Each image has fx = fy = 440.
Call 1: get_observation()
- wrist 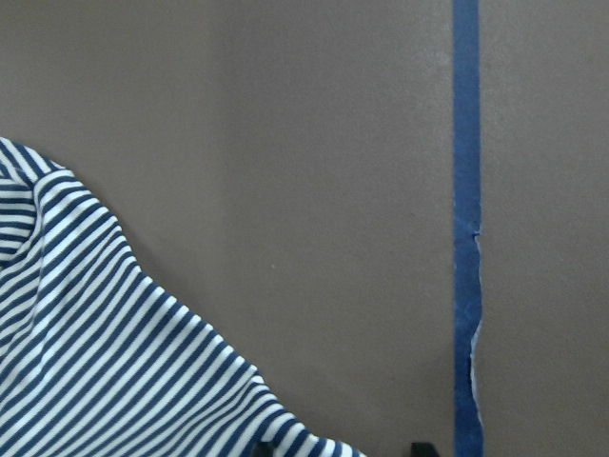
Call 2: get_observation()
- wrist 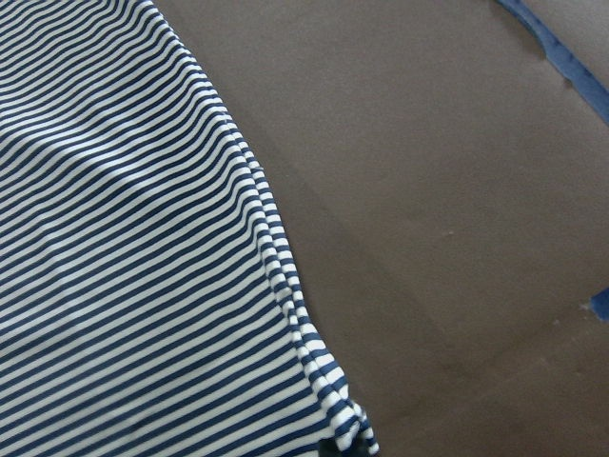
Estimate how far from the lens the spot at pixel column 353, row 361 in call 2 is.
approximately 187 mm
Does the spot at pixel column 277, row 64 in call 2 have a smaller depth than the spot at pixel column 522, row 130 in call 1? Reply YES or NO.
NO
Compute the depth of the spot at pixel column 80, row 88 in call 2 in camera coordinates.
approximately 248 mm
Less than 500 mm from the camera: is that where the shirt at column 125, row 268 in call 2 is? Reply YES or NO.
YES
